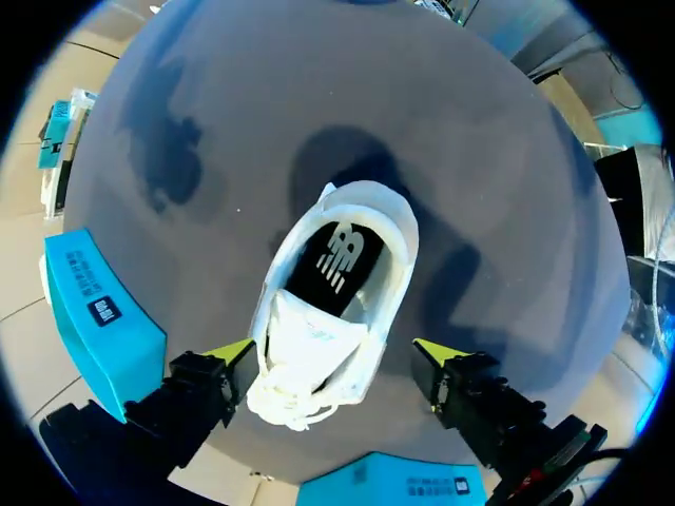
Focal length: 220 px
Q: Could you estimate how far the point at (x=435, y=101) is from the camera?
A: about 17.9 cm
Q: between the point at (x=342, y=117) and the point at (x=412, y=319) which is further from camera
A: the point at (x=412, y=319)
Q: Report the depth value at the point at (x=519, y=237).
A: about 19.7 cm
